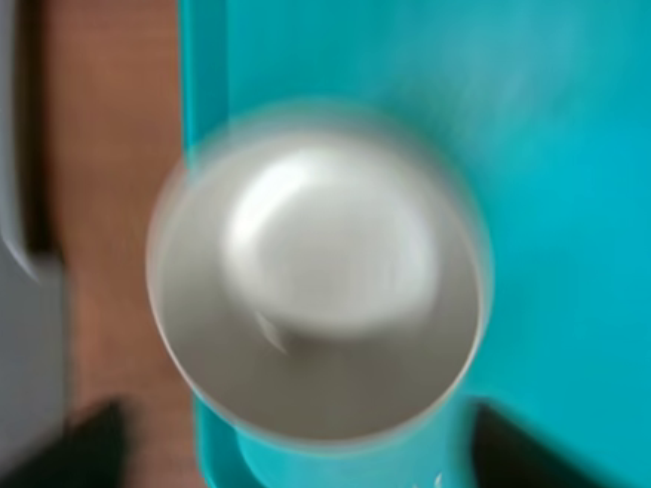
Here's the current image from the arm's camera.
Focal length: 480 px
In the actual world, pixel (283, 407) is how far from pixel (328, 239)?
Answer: 7.0 centimetres
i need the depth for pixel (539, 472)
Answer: 6.5 centimetres
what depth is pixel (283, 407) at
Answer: 18.8 centimetres
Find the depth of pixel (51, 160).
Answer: 22.7 centimetres
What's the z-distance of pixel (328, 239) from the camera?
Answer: 20.4 centimetres
